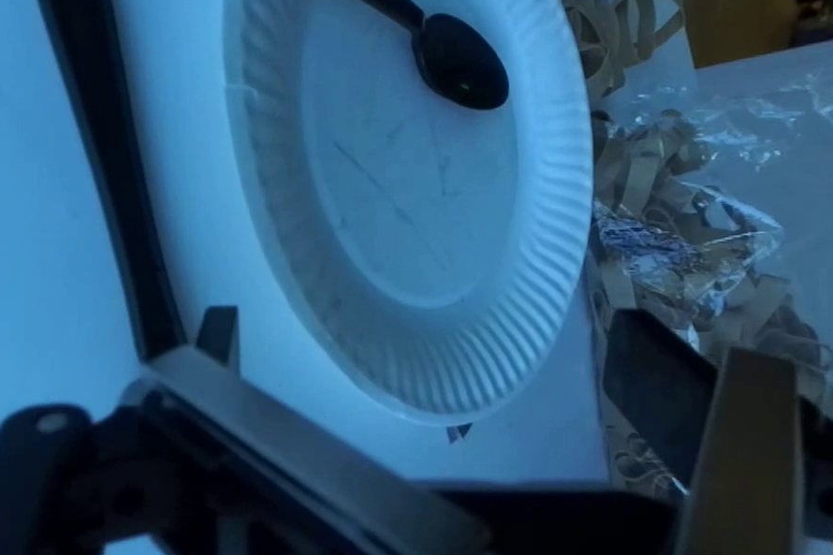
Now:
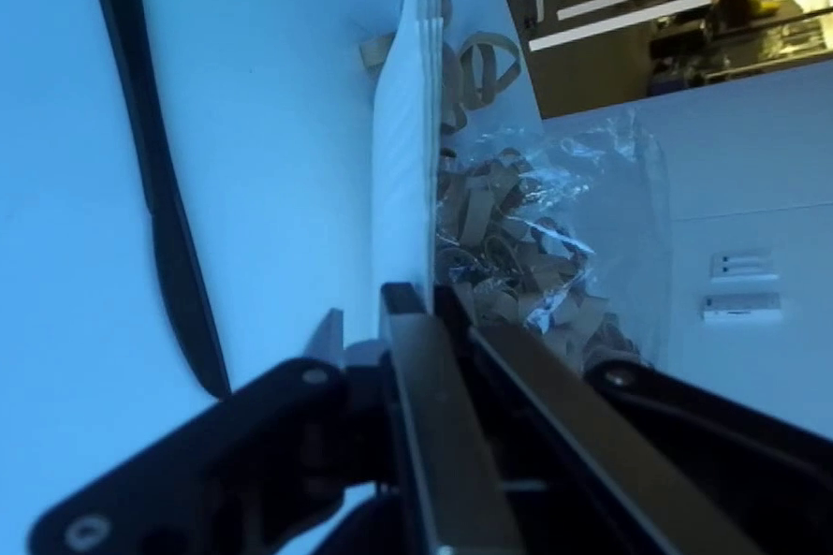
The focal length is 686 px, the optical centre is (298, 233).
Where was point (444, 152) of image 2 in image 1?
[597, 115]
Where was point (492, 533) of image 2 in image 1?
on the gripper
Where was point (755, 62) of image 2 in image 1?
out of view
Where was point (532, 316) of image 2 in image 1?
[703, 297]
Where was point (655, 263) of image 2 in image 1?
out of view
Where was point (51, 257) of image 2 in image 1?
[209, 235]
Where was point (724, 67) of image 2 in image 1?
out of view
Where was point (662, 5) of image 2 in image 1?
out of view
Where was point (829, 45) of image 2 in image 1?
out of view
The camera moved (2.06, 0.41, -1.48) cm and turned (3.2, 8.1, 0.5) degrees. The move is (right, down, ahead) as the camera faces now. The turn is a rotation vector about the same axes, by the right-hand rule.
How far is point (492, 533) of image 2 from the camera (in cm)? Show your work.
Match in image 1: it moves with the camera, so can't triangulate
Depth by eye ≈ 7.3 cm
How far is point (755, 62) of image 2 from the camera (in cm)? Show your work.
Match in image 1: out of view, so can't triangulate
Depth by eye ≈ 552.3 cm
